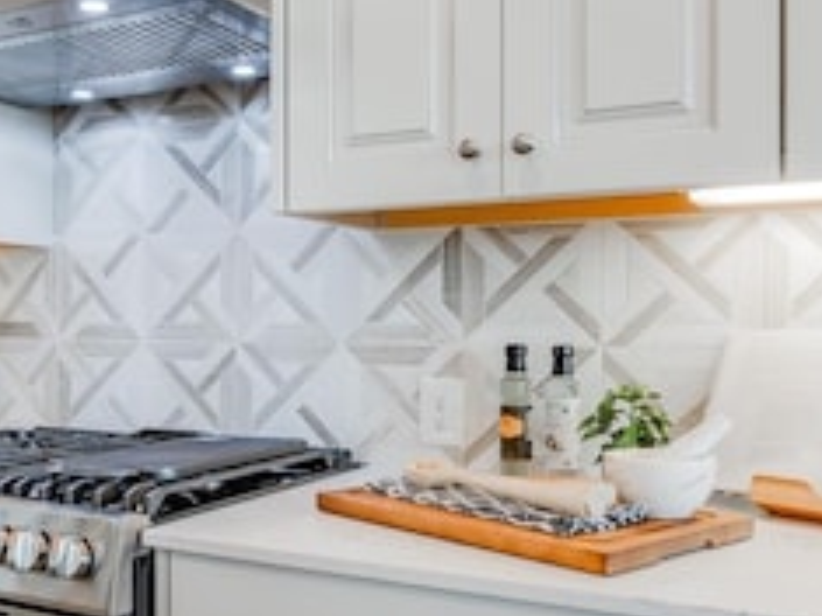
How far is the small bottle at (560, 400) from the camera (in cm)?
160.8
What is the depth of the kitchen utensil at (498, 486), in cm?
132.0
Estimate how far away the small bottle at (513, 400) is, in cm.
165.2
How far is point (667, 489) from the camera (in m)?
1.295
